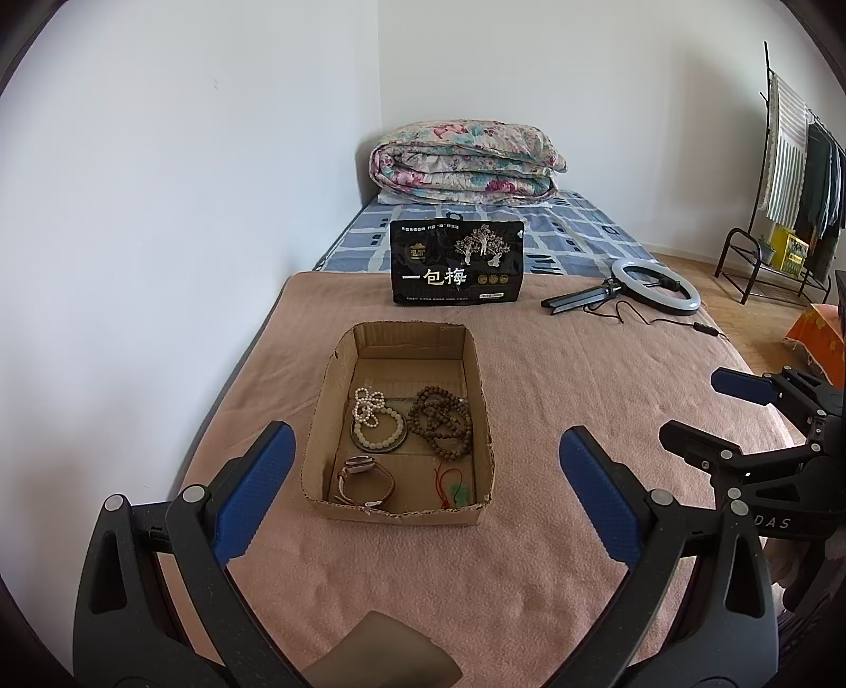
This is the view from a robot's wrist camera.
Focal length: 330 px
From this photo, how wide is the black snack bag seen at (444, 261)?
A: 3 inches B: 6 inches C: 13 inches
B

Identify whichever of the cardboard box seen at (395, 359) and the black snack bag seen at (444, 261) lies farther from the camera.
A: the cardboard box B: the black snack bag
B

What does the black snack bag seen at (444, 261) measure lengthwise?
A: 18 inches B: 9 inches
B

please estimate depth for the floral quilt seen at (459, 161)
A: 25 inches B: 41 inches C: 9 inches D: 14 inches
B

